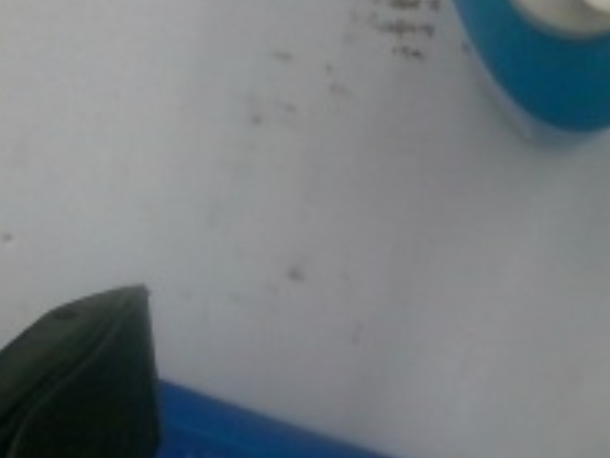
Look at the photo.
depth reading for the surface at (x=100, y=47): 0.368 m
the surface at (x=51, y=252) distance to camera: 0.388 m
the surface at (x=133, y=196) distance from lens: 0.372 m
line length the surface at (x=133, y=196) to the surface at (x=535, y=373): 0.216 m
